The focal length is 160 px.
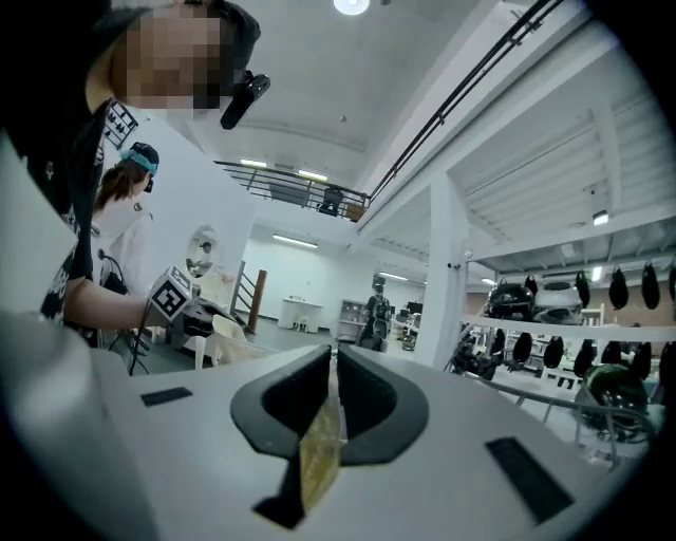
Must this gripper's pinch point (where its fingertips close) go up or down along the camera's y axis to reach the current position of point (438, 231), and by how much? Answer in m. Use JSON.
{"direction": "up", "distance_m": 0.350}

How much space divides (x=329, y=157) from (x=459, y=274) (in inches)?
237.87

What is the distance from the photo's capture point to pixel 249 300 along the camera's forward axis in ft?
10.28

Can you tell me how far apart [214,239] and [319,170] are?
5844 mm

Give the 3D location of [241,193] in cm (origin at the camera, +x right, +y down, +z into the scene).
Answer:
(-120.7, -92.0, 171.9)

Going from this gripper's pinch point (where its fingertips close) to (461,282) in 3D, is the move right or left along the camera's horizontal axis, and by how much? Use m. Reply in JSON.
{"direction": "right", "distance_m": 0.911}

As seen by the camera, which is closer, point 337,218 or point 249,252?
point 337,218

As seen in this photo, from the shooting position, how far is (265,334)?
2993mm

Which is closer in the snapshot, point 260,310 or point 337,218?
point 337,218

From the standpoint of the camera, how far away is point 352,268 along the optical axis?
15.704 feet

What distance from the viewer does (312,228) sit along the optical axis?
3617 mm

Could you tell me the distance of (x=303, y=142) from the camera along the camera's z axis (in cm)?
467.3

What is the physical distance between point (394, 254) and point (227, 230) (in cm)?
355.4

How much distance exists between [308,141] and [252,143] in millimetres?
2341

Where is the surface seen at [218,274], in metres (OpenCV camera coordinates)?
(-1.340, 0.076, 1.543)

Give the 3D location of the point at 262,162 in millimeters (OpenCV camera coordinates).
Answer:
(-3229, -4509, 5747)

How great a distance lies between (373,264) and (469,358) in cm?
429.2

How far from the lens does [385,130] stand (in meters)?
3.41

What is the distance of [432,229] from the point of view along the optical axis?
50.06 inches

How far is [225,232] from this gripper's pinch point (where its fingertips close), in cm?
205.0

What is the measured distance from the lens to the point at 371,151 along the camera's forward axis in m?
4.32

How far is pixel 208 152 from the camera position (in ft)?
16.50

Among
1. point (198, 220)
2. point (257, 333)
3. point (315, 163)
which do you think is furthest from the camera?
point (315, 163)

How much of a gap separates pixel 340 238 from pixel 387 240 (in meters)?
1.14

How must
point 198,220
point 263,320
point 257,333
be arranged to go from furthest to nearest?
point 263,320, point 257,333, point 198,220

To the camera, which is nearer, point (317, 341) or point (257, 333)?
point (257, 333)

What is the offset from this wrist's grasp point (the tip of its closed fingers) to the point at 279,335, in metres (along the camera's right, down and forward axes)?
(-1.248, 1.408, 3.057)
